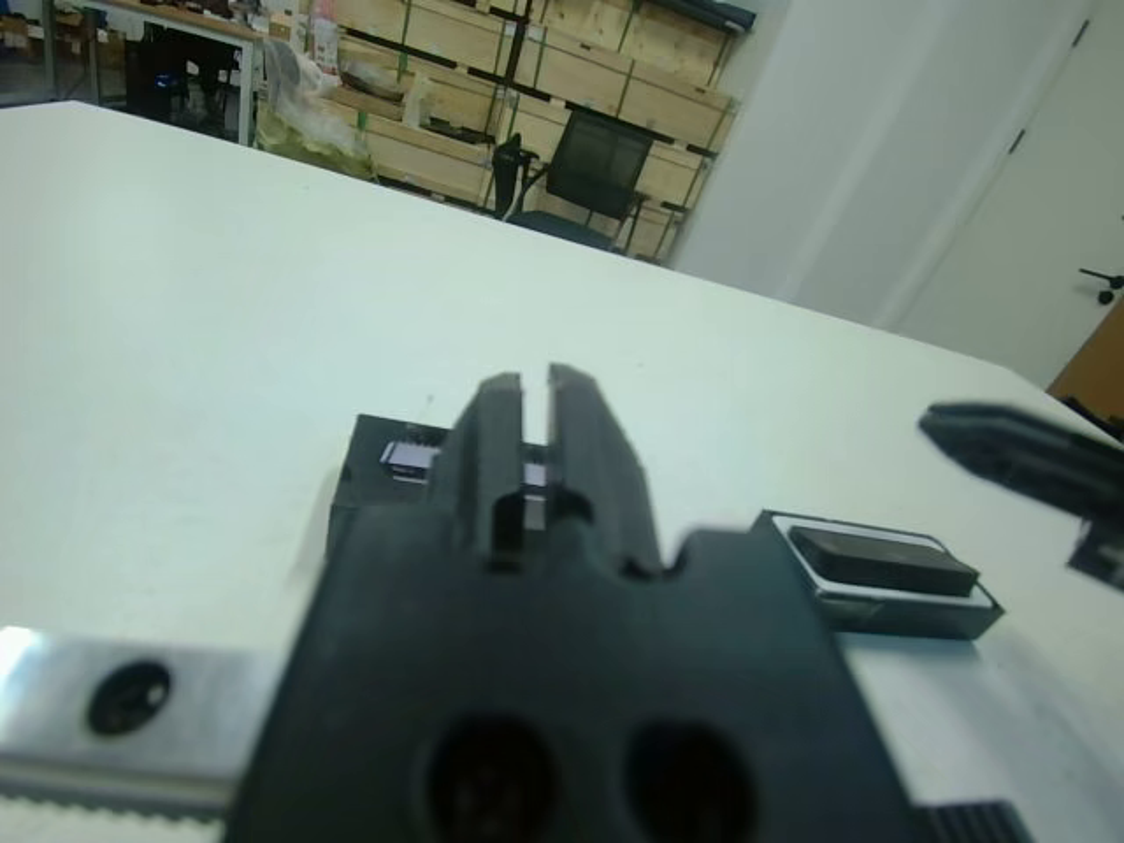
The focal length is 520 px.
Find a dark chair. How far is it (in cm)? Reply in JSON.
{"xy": [598, 174], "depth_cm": 251.0}
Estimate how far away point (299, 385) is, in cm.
26.3
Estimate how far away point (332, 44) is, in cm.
268.0
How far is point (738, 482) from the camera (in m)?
0.305
